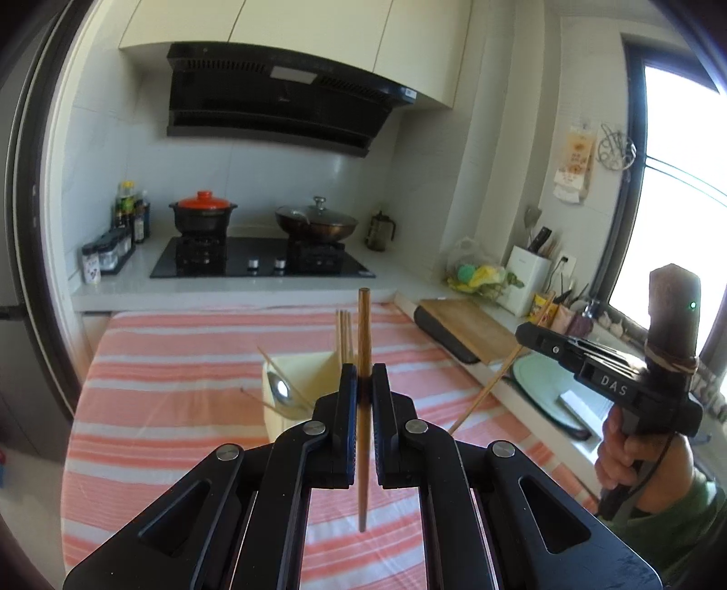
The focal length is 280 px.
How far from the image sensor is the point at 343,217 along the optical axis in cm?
102.3

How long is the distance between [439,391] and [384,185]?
110.9cm

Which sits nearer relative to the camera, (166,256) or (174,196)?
(166,256)

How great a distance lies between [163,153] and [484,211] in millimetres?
1370

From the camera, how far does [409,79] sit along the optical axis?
2.578 ft

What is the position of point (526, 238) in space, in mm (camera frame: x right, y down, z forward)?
(696, -258, 1013)

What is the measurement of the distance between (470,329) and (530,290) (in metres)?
0.407

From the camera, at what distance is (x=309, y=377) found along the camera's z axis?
42.6 cm

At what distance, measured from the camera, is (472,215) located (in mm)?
1062

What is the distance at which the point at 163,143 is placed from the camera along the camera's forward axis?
31.56 inches

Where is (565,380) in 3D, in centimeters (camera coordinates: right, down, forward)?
(54.2, 21.1, 57.6)

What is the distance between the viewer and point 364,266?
1.092 m

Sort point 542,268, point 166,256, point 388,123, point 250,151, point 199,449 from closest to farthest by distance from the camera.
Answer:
point 199,449
point 166,256
point 542,268
point 250,151
point 388,123

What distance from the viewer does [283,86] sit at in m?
0.774

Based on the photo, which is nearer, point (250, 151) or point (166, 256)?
point (166, 256)

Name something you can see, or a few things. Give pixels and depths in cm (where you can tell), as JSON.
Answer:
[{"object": "wooden chopstick", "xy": [364, 327]}, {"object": "pink striped cloth", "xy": [182, 372], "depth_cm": 45.5}, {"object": "cream utensil holder", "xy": [296, 377], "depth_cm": 41.4}]

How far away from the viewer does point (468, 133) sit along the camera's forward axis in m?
0.871

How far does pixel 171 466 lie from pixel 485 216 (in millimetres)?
1259
